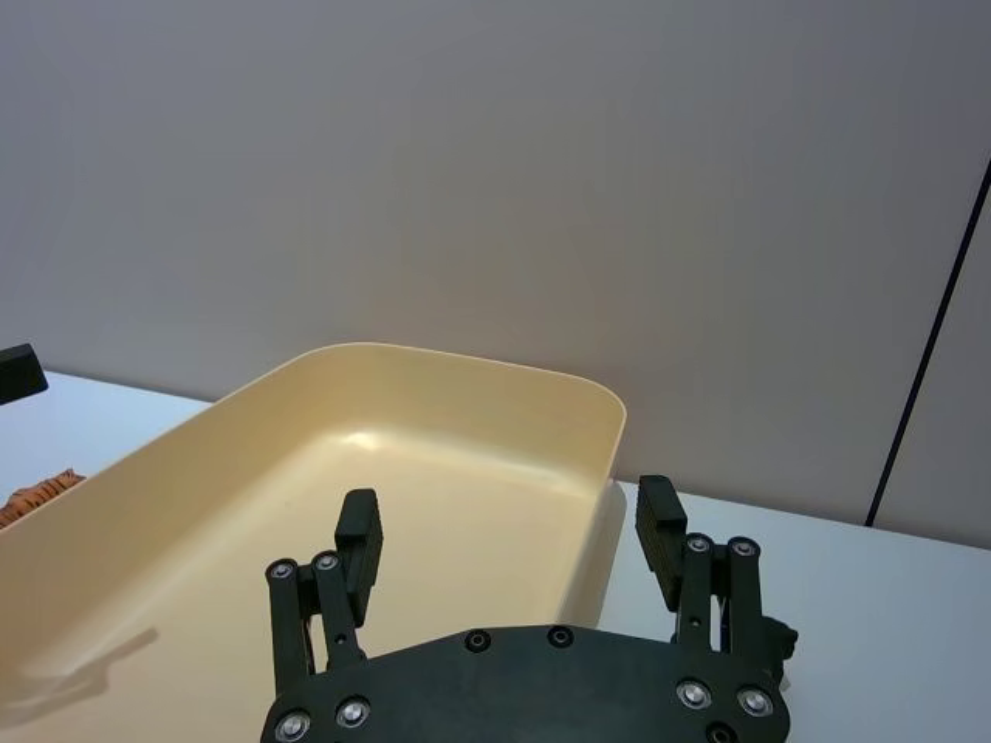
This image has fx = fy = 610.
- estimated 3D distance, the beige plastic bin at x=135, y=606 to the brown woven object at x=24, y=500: 8.9 centimeters
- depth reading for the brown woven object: 34.2 centimeters
